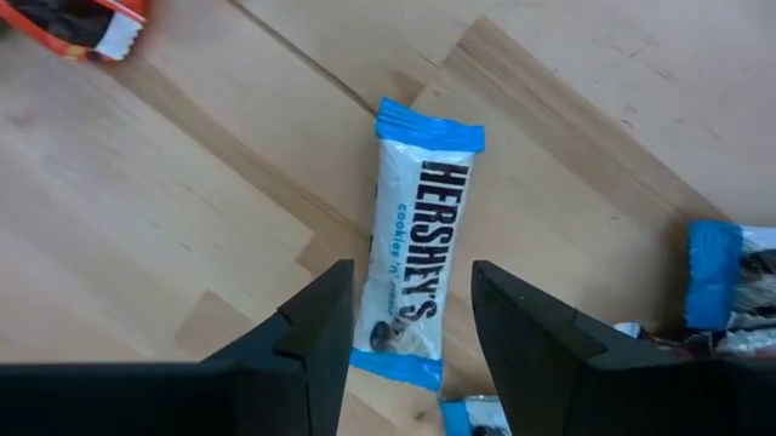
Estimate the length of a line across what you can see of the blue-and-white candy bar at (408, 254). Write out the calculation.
Physical size ≈ 8.6 cm
Edge pixels: (386, 376), (433, 117)
Size in the image = √((433 - 386)² + (376 - 117)²) = 263 px
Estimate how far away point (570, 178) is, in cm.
12.6
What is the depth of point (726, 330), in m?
0.12
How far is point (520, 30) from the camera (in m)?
0.12
